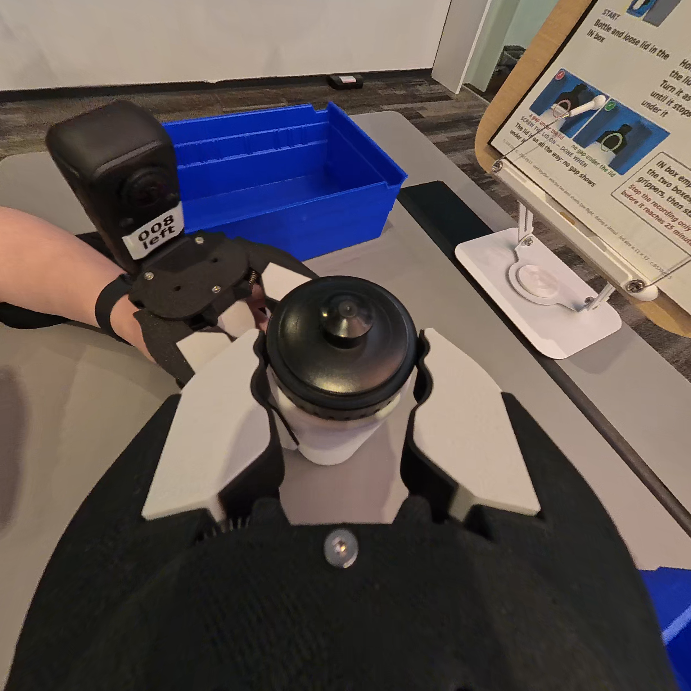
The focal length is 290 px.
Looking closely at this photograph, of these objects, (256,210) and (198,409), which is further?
(256,210)

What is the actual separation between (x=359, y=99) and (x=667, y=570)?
311.3 cm

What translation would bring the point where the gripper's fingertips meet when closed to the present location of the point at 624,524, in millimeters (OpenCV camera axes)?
(279, 184, 143)

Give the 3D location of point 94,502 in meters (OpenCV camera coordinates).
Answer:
(-0.053, 0.033, 0.061)

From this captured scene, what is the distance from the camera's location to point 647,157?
0.252m

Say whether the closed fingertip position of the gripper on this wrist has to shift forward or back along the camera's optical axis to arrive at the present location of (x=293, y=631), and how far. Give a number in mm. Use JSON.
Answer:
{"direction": "back", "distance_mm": 104}

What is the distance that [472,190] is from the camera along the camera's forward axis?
21.92 inches

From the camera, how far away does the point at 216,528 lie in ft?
0.208

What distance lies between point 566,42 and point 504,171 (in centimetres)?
11.7

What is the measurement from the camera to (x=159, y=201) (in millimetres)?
153

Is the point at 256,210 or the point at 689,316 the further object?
the point at 256,210

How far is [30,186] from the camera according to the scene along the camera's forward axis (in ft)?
1.420

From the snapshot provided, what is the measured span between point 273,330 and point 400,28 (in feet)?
11.608

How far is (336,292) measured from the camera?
5.11 inches

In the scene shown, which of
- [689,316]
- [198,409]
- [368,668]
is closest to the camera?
[368,668]

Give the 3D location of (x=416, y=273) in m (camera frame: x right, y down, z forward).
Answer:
(0.106, -0.107, 0.432)

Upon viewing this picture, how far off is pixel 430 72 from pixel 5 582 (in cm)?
405.4

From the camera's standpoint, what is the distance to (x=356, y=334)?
0.383 feet

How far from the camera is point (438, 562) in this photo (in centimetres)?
4.8

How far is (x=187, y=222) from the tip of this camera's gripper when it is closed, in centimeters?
41.0

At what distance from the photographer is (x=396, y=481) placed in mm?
287

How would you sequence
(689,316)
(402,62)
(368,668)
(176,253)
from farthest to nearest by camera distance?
(402,62) → (689,316) → (176,253) → (368,668)

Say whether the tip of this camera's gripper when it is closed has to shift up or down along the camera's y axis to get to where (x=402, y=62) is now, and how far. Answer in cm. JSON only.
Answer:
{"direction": "up", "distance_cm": 256.7}

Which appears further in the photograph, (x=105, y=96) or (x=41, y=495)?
(x=105, y=96)

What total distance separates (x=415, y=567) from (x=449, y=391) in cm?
5.3

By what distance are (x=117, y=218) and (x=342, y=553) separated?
172 millimetres

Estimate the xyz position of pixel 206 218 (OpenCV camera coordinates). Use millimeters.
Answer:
(-212, -194, 441)
